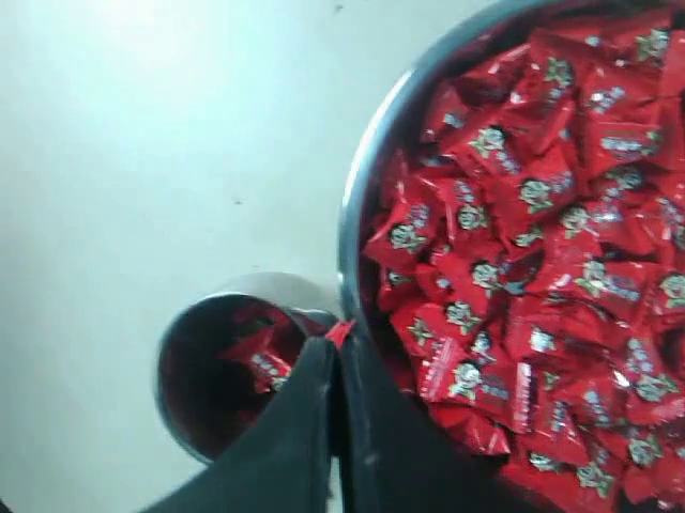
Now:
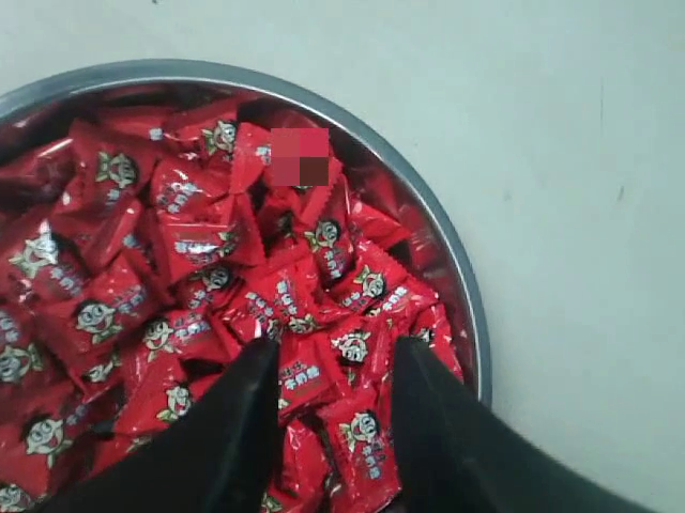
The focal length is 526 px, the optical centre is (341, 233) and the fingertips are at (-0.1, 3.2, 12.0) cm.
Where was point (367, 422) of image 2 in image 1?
out of view
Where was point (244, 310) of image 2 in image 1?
[655, 212]
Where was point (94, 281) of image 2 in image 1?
[532, 164]
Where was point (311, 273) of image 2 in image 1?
out of view
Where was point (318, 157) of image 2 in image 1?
out of view
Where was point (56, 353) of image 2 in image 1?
[498, 216]
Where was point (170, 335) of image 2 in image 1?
[588, 219]
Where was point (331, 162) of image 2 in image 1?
out of view
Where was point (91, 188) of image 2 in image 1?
[539, 87]
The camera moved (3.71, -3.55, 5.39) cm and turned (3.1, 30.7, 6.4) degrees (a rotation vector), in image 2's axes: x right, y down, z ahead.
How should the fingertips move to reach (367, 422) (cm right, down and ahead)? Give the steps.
Same point in image 1: out of view, so can't triangulate
Depth ≈ 21.7 cm
Right of the camera = (x - centre x) · depth / focal length = (367 - 341) · 21.7 / 526 = 1.1 cm
Down from the camera = (y - centre y) · depth / focal length = (422 - 233) · 21.7 / 526 = 7.8 cm
From the fingertips = (right, down, depth) - fingertips = (1.1, 7.8, 21.7) - (-0.1, 3.2, 12.0) = (1.2, 4.6, 9.7) cm
Would closing now pinch that exact spot? no
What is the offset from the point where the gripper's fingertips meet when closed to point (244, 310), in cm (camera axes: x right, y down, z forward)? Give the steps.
Same point in image 1: (655, 212)
Lens distortion: small
Corrected for the turn = (655, 212) rotated by (-3.1, -30.7, -6.4) degrees = (340, 227)
Shift in x = 340 - 244 = 96 px
Pixels from centre = 340 - 341 = -1 px
Depth = (focal length · move right - pixels from centre · move ahead) / shift = (526 · 3.71 - (-1) · 5.39) / 96 = (1951.46 - (-5.39)) / 96 = 1956.85 / 96 = 20.4 cm
Right of the camera = (x - centre x) · depth / focal length = (244 - 341) · 20.4 / 526 = -3.8 cm
Down from the camera = (y - centre y) · depth / focal length = (310 - 233) · 20.4 / 526 = 3.0 cm
From the fingertips = (right, down, depth) - fingertips = (-3.8, 3.0, 20.4) - (-0.1, 3.2, 12.0) = (-3.7, -0.2, 8.4) cm
Would closing now pinch that exact spot? no
